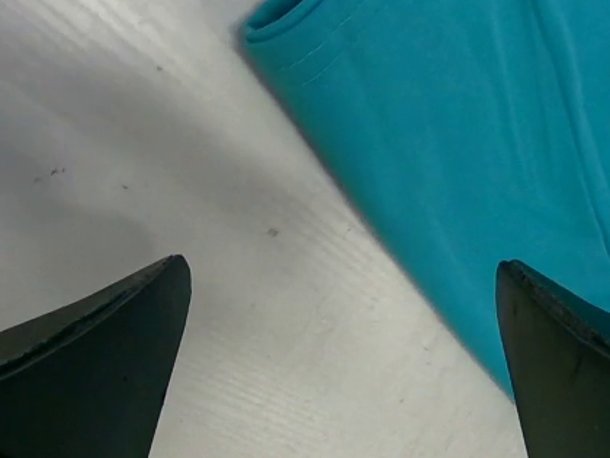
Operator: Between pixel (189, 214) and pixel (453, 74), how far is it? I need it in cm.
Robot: The actual distance between pixel (453, 74) and pixel (189, 214) is close to 11.2 cm.
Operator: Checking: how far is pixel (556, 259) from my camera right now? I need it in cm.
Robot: The distance from the camera to pixel (556, 259) is 28.2 cm.
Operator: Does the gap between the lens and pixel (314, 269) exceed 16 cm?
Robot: Yes
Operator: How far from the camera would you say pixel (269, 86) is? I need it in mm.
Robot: From where the picture was taken, pixel (269, 86) is about 183 mm away.
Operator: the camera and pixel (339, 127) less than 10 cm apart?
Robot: No
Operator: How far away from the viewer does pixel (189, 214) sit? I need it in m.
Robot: Pixel (189, 214) appears at a camera distance of 0.185 m.
